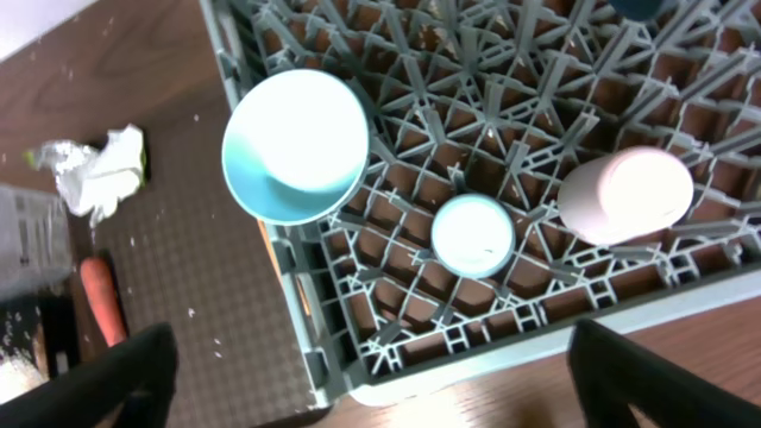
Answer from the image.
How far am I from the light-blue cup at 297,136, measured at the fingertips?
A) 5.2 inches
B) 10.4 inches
B
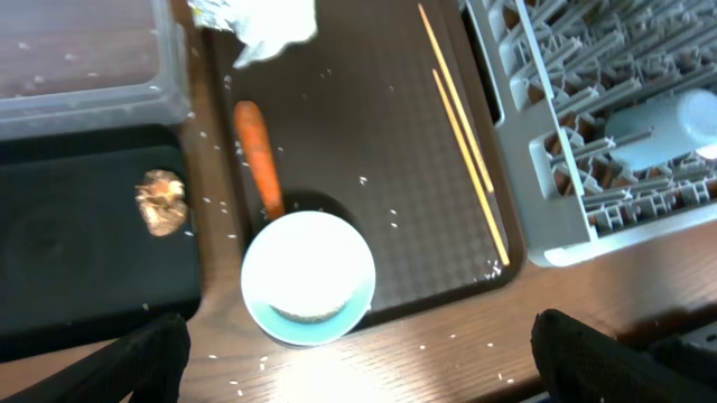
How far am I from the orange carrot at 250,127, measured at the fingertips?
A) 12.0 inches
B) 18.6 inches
A
